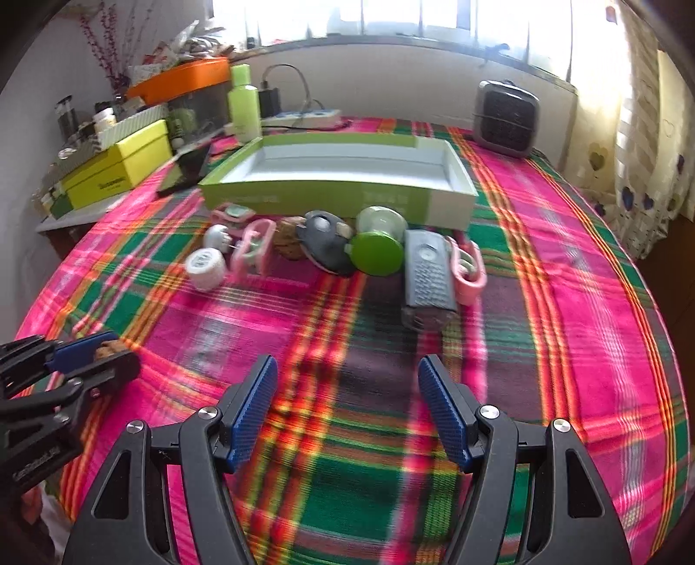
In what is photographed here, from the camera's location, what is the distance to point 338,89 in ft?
1.753

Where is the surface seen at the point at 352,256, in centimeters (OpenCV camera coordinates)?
(0.5, -2.2, 16.3)

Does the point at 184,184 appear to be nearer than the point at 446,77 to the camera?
Yes

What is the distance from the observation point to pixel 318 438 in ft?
0.346

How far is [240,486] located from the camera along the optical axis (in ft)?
0.289

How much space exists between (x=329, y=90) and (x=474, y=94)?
36.6 centimetres

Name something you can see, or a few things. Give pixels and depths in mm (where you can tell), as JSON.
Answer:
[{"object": "walnut", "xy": [106, 349]}, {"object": "grey grater", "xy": [428, 273], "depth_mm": 142}]

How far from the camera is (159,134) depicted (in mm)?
373

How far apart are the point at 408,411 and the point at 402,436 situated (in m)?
0.013

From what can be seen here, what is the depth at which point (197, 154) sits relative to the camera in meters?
0.362

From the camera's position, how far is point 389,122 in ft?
1.565

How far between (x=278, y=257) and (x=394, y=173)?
17.2 centimetres

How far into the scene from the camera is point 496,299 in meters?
0.155

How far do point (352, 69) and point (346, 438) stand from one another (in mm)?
724

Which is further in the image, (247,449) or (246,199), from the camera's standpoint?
(246,199)

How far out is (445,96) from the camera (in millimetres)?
492

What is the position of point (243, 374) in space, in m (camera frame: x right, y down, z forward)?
(-0.053, 0.043, 0.127)

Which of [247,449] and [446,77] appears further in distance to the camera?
[446,77]
